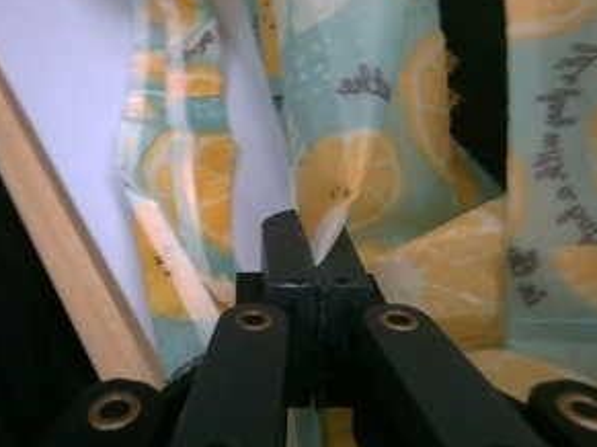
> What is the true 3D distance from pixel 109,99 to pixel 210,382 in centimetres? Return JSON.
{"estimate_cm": 14.2}
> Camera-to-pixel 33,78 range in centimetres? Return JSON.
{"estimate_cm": 16.4}
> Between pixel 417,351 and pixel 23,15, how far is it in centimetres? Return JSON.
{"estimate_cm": 20.2}
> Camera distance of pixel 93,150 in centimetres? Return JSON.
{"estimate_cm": 15.5}
